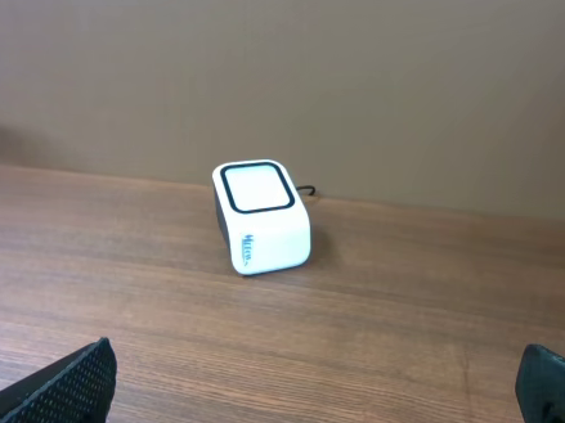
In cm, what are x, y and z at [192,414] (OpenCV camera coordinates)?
(-6.3, 14.4, 30.0)

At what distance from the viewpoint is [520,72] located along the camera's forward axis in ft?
1.636

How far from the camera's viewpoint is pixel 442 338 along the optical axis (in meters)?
0.364

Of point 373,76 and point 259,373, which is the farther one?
point 373,76

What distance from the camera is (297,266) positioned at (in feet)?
1.551

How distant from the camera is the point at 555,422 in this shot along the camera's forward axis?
0.253 feet

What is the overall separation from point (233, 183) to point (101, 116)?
321 millimetres

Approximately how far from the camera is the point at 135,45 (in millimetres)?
611

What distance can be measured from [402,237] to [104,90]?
0.492m

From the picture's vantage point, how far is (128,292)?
43.0cm

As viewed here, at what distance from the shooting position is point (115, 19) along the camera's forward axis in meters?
0.601

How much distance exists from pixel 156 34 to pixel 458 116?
0.432 m

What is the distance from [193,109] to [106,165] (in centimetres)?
19.5

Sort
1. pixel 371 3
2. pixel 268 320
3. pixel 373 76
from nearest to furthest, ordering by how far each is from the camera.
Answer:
pixel 268 320
pixel 371 3
pixel 373 76

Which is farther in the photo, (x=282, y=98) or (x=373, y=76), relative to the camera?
(x=282, y=98)

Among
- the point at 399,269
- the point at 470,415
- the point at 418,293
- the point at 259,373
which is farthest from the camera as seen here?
the point at 399,269

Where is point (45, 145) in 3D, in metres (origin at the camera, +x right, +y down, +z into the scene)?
(-0.394, -0.110, 0.727)

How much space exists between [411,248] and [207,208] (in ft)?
0.939

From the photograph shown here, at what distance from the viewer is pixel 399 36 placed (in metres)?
0.517

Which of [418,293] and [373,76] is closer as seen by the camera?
[418,293]

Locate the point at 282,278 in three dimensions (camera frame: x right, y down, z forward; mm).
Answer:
(1, 72, 452)

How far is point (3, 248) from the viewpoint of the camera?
0.507m

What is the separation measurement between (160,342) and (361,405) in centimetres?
17.6
